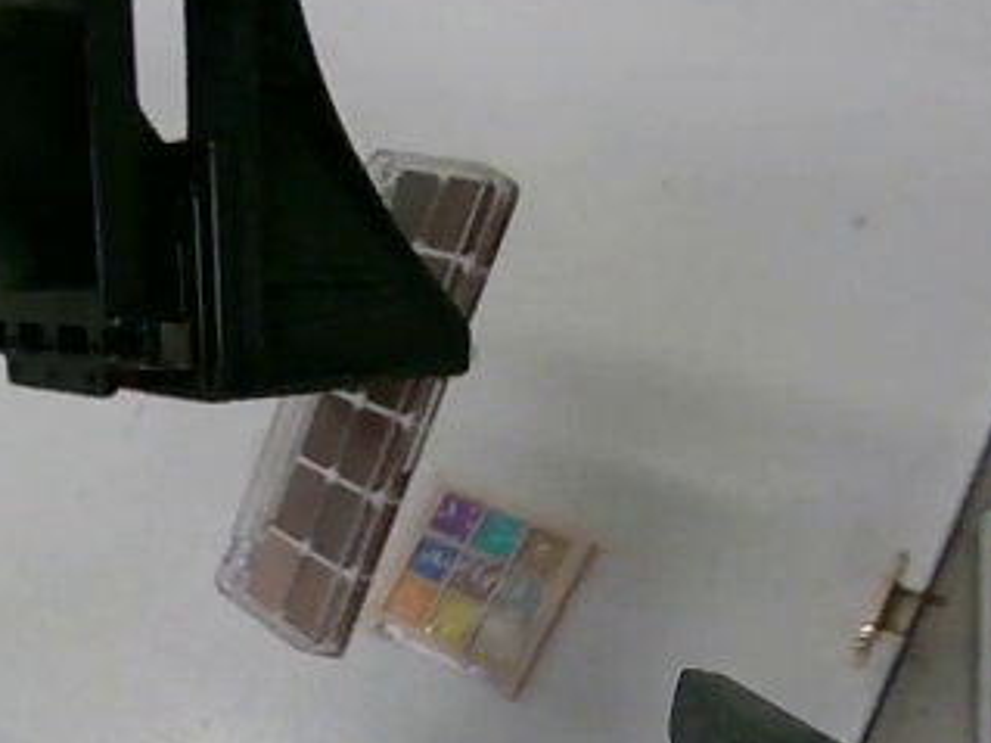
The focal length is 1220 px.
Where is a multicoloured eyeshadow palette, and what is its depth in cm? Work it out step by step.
Location: (486, 576)
Endpoints: (411, 548), (555, 620)
Apparent span = √((555 - 411)² + (620 - 548)²) = 161 px
Physical span ≈ 6.5 cm
Depth = focal length · physical span / apparent span = 1220 · 6.5 / 161 = 49.3 cm
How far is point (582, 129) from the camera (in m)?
0.544
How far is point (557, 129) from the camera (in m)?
0.548
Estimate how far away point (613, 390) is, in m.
0.488
